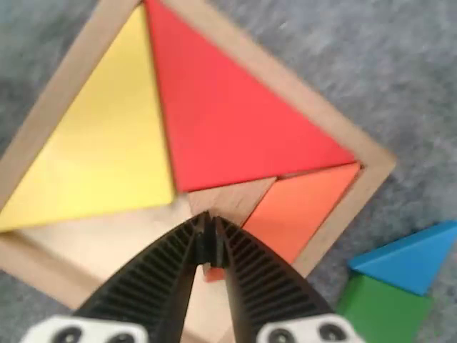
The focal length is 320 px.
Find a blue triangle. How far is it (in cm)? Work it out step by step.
Position in the image: (410, 257)
Edge pixels: (400, 239), (423, 294)
Apparent size = √((423 - 400)² + (294 - 239)²) = 60 px
Physical size ≈ 2.6 cm
Depth = focal length · physical size / apparent size = 320 · 2.6 / 60 = 13.9 cm
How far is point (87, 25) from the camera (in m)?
0.108
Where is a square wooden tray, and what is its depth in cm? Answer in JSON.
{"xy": [375, 166], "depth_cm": 12.3}
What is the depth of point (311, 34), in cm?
12.1
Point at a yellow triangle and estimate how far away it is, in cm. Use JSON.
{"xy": [107, 143], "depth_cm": 11.5}
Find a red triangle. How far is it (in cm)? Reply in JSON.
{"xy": [228, 121], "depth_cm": 11.5}
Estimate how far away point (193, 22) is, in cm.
10.8
